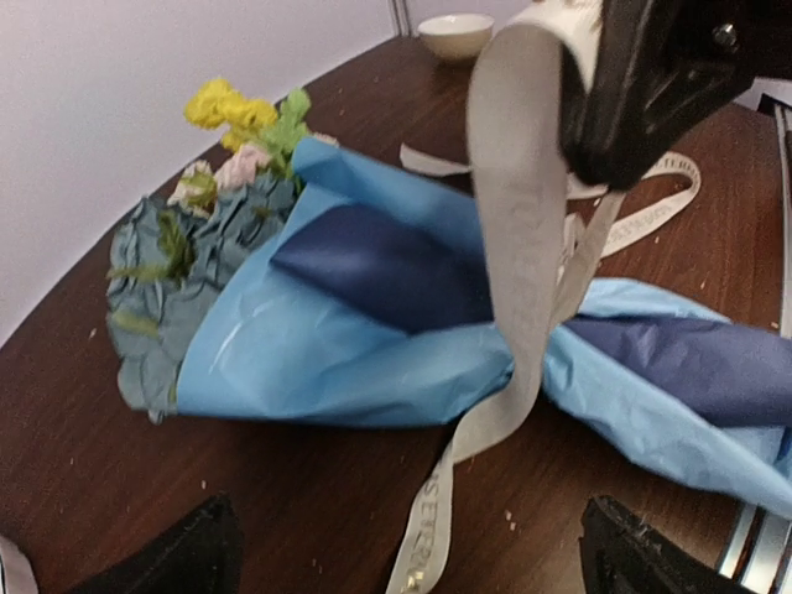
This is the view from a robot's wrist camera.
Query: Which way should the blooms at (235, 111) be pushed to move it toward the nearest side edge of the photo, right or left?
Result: left
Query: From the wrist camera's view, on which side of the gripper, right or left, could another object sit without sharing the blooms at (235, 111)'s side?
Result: right
